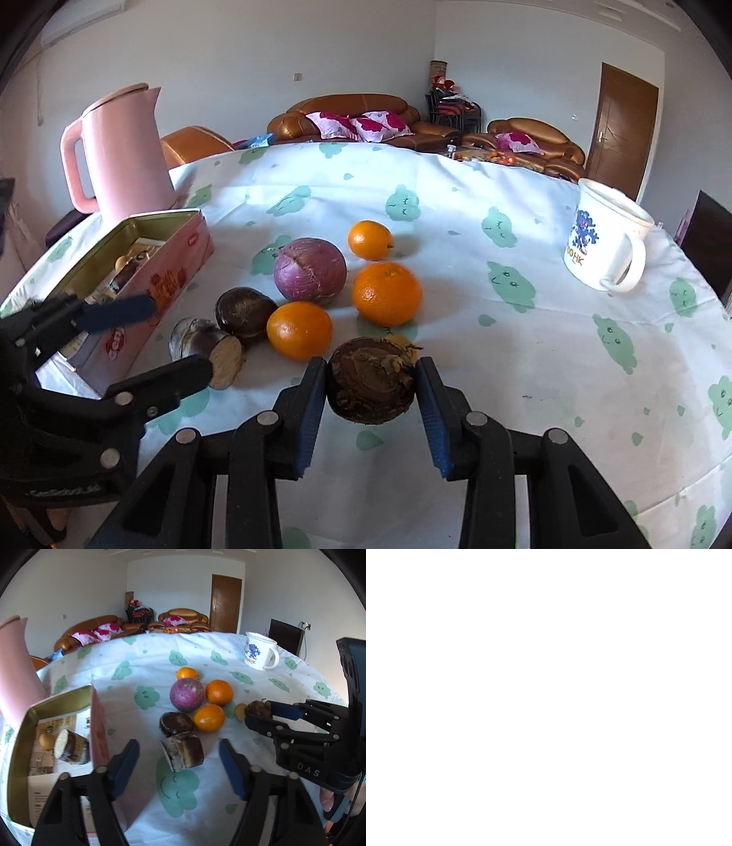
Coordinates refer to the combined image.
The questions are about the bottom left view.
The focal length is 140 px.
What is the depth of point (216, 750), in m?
0.160
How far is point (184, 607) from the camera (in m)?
3.335
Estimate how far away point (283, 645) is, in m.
1.250
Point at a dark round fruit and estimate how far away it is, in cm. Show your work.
Position in the image: (176, 722)
Edges: (159, 726), (191, 719)
Size in the image = sqrt((191 - 159)^2 + (726 - 719)^2) = 33 px
True size ≈ 4.0 cm
Distance from the camera = focal length * true size / size in the image = 140 * 4.0 / 33 = 17.0 cm
